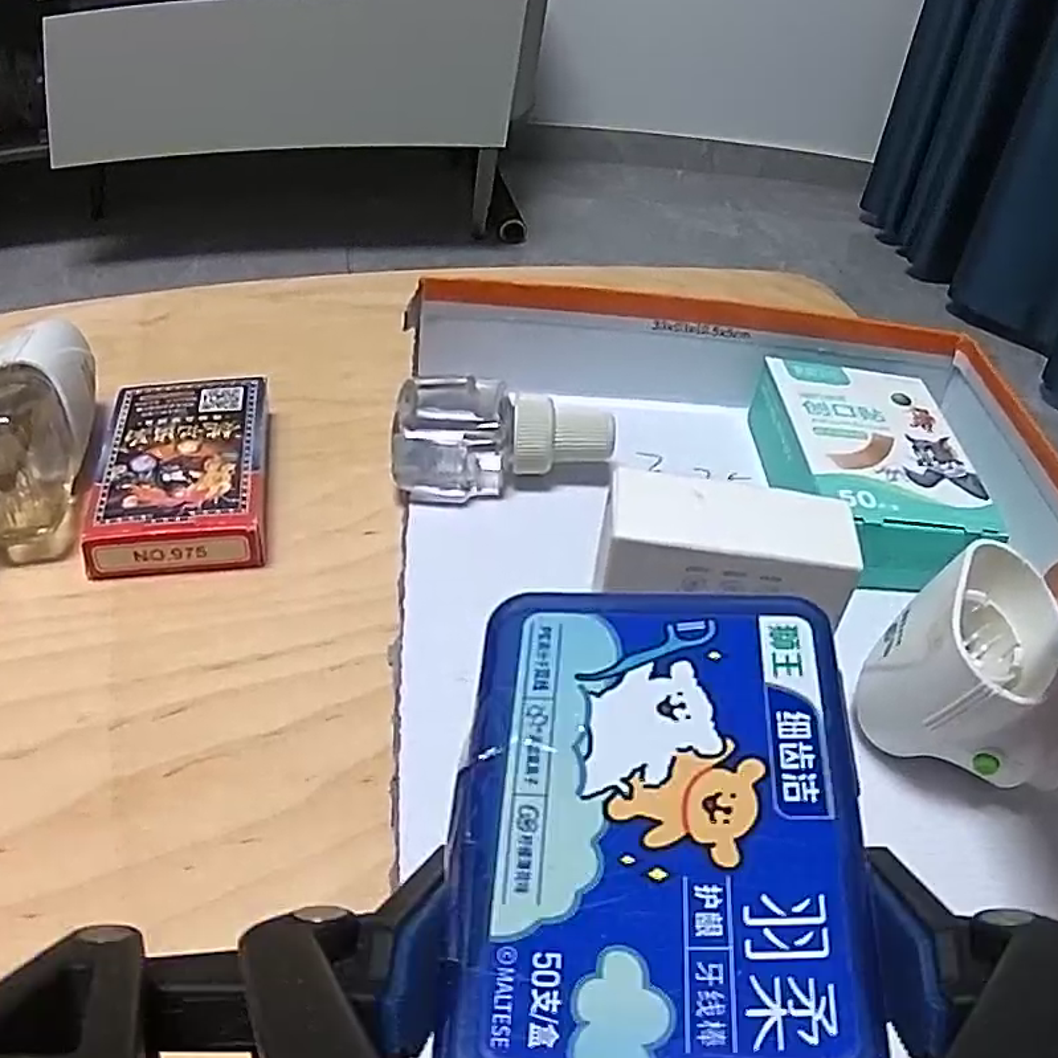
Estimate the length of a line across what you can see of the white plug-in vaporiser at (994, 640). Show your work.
Actual size ≈ 6.1 cm
Edge pixels: (952, 766), (1022, 558)
Size in pixels = √((1022 − 952)² + (766 − 558)²) = 219 px
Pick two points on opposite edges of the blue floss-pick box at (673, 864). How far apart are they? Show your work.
Actual size ≈ 5.8 cm
Edge pixels: (444, 864), (864, 864)
Size in pixels = 864 − 444 = 420 px
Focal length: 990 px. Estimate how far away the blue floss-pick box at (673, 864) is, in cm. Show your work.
Depth = focal length × actual size ÷ size in pixels = 990 × 5.8 ÷ 420 = 13.7 cm
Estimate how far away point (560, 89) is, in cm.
152.4
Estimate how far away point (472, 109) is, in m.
1.095
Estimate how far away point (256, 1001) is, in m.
0.083
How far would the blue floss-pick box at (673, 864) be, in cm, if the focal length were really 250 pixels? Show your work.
Depth = focal length × actual size ÷ size in pixels = 250 × 5.8 ÷ 420 = 3.5 cm
